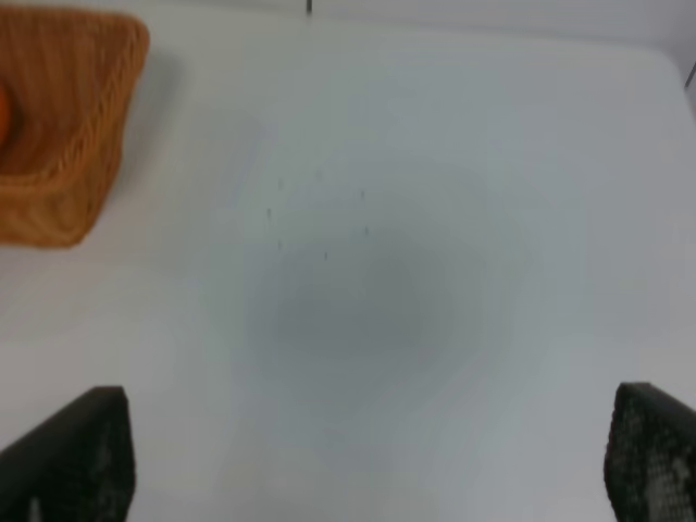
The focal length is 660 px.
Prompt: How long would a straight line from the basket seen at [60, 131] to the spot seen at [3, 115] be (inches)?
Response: 1.7 inches

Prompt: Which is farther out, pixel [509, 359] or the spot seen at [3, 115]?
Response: the spot seen at [3, 115]

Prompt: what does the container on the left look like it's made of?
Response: woven wicker

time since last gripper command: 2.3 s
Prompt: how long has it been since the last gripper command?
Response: it's been 2.3 seconds since the last gripper command.

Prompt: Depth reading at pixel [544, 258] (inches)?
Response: 19.1 inches

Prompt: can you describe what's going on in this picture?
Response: a mostly empty pale table is seen from above, with a brown woven basket partly in view at the upper left and something orange inside it. two dark, textured gripper fingers poke in at the bottom corners, and there are a few small dark marks near the middle of the table.

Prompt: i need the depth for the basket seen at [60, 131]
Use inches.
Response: 21.5 inches

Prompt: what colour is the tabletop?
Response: pale grey or white

